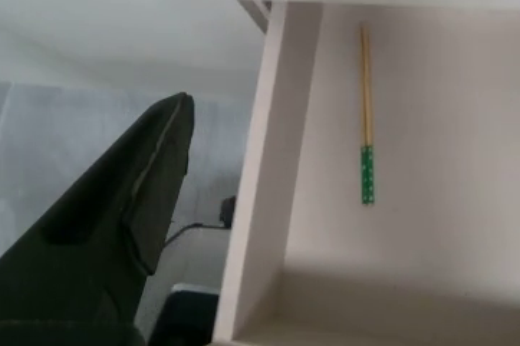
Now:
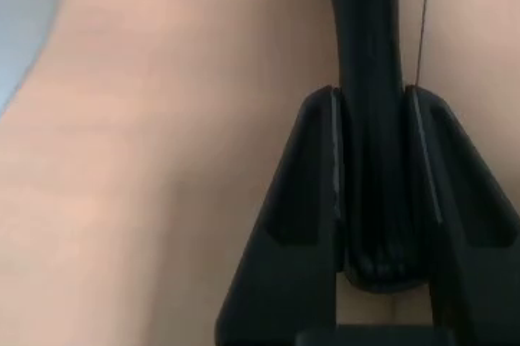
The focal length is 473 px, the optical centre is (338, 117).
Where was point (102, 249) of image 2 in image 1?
out of view
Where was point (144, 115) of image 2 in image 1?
out of view
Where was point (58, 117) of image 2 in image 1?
out of view
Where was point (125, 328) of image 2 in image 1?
out of view
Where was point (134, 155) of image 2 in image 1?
out of view
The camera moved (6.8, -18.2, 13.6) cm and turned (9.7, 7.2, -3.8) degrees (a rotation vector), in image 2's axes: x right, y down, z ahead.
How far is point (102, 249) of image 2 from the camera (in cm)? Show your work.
Same point in image 1: out of view, so can't triangulate
Depth ≈ 13.1 cm
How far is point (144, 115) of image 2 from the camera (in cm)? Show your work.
Same point in image 1: out of view, so can't triangulate
Depth ≈ 14.9 cm
